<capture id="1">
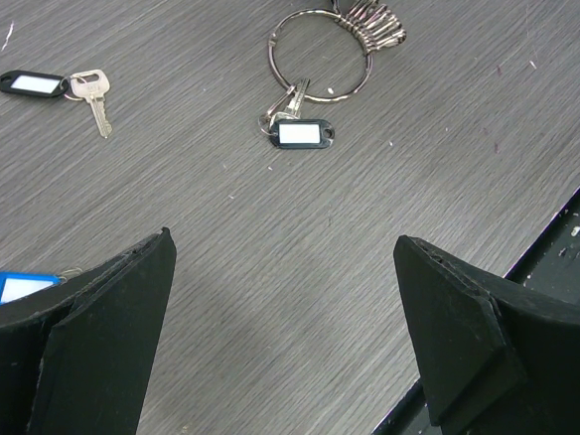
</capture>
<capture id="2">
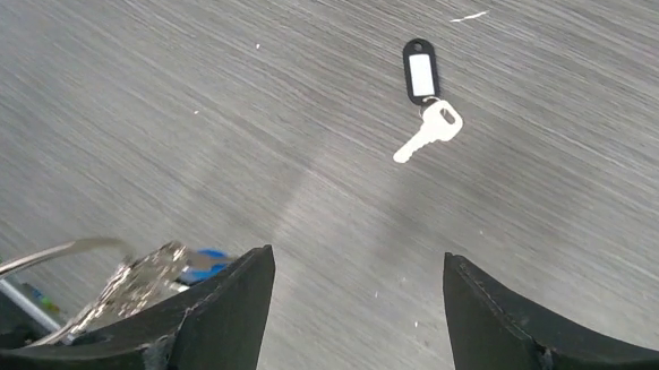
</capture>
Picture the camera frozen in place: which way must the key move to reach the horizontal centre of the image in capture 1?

Right

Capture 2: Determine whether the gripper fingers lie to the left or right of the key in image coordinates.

Left

